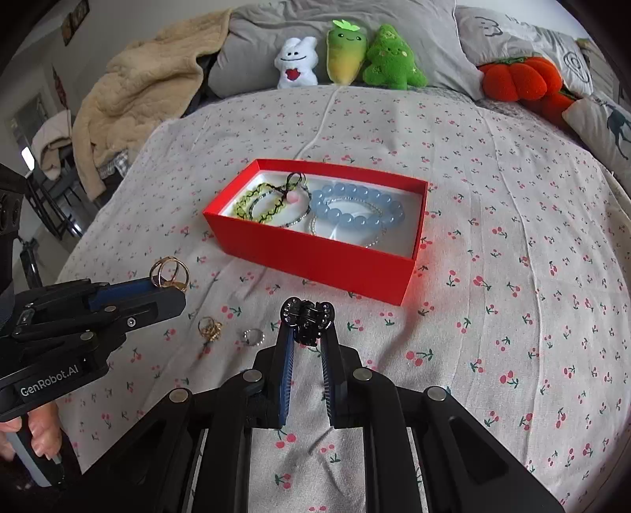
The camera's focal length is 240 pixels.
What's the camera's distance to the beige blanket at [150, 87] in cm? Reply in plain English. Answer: From the lens, the beige blanket at [150, 87] is about 60.3 cm away.
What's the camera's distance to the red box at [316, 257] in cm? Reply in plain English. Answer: From the lens, the red box at [316, 257] is about 17.5 cm away.
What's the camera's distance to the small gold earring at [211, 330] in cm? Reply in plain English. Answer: From the lens, the small gold earring at [211, 330] is about 18.8 cm away.
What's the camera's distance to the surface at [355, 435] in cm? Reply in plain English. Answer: From the lens, the surface at [355, 435] is about 12.4 cm away.
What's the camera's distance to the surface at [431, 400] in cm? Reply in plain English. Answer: From the lens, the surface at [431, 400] is about 6.2 cm away.
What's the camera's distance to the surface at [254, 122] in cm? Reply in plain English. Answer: From the lens, the surface at [254, 122] is about 41.0 cm away.
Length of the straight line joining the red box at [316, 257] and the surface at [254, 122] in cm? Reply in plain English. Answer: The direct distance between the red box at [316, 257] and the surface at [254, 122] works out to 38.2 cm.
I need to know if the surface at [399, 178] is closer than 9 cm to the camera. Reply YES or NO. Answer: NO.
